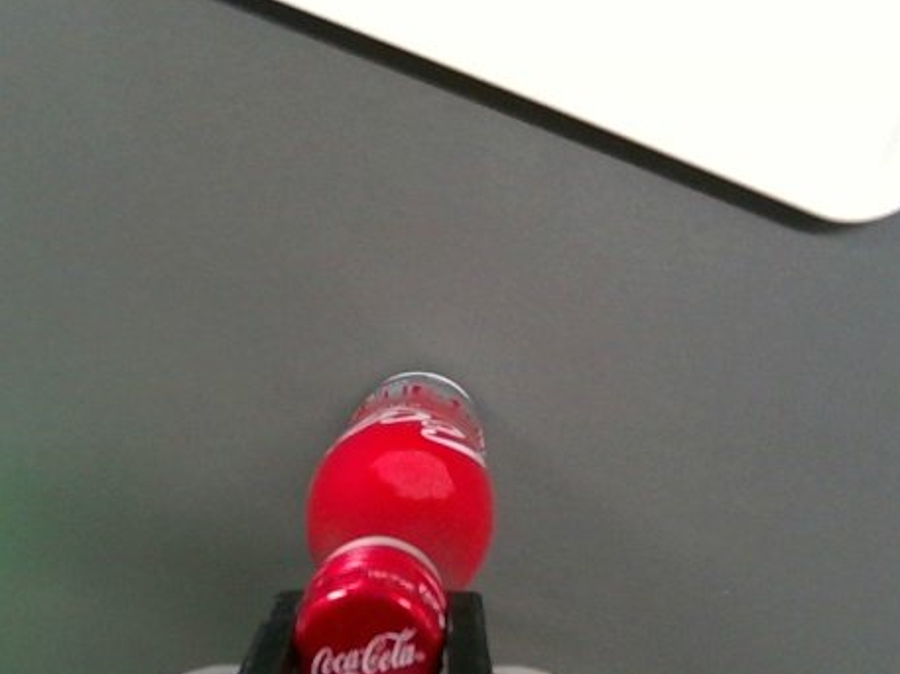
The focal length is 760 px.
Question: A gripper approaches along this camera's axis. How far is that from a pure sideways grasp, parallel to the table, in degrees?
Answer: Roughly 83 deg

